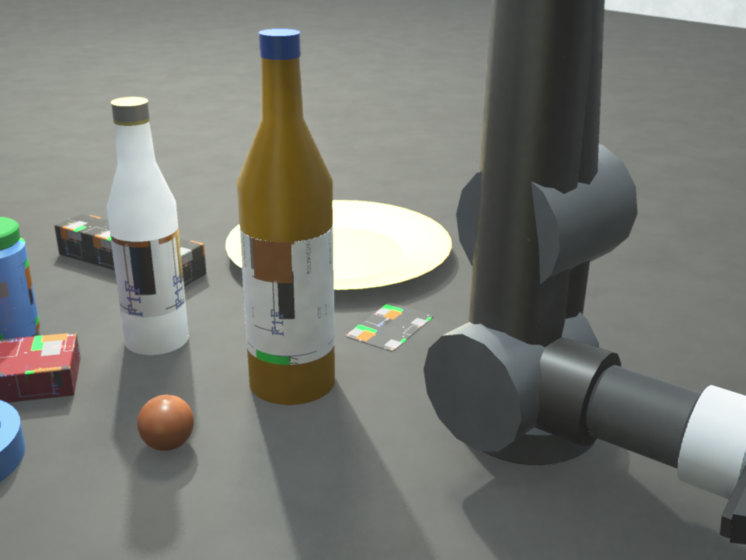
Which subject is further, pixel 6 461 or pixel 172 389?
pixel 172 389

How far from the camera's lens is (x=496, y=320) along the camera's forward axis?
0.583m

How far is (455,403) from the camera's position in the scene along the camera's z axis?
607 millimetres

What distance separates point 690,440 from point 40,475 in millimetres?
459

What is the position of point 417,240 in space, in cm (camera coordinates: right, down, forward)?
(5.4, -4.7, 100.9)

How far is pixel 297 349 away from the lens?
0.687 m

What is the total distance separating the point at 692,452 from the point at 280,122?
0.366 meters

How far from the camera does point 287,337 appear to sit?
0.681 m

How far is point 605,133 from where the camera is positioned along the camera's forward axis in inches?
58.41

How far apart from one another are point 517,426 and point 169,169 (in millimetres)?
861

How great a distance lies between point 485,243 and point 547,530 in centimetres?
20.2

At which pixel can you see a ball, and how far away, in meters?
(165, 422), 0.627 meters

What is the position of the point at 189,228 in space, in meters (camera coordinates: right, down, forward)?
(-0.233, -0.066, 1.063)

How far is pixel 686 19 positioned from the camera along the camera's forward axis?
106.66 inches

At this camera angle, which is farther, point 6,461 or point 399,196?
point 399,196

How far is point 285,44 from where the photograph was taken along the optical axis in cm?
60.3

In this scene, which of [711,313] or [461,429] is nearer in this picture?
[461,429]

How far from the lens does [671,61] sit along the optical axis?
208.0 cm
